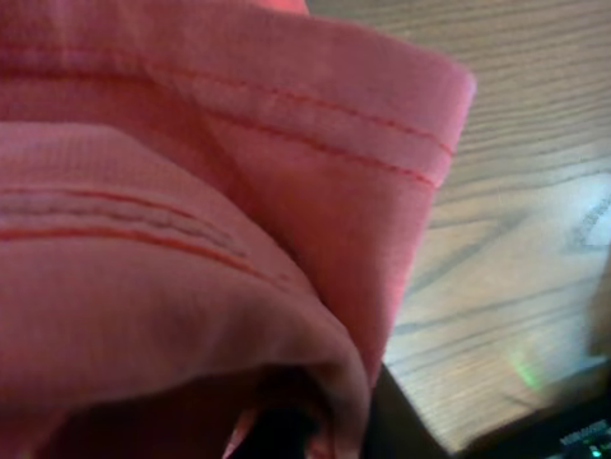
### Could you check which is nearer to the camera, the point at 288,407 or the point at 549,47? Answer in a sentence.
Comparing the point at 288,407 and the point at 549,47, the smaller distance from the camera belongs to the point at 288,407.

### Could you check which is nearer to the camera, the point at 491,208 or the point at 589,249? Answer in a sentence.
Comparing the point at 491,208 and the point at 589,249, the smaller distance from the camera belongs to the point at 491,208.

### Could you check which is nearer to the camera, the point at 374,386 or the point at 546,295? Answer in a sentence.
Comparing the point at 374,386 and the point at 546,295, the smaller distance from the camera belongs to the point at 374,386.

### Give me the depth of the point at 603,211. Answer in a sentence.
The scene depth at the point at 603,211 is 239 mm.

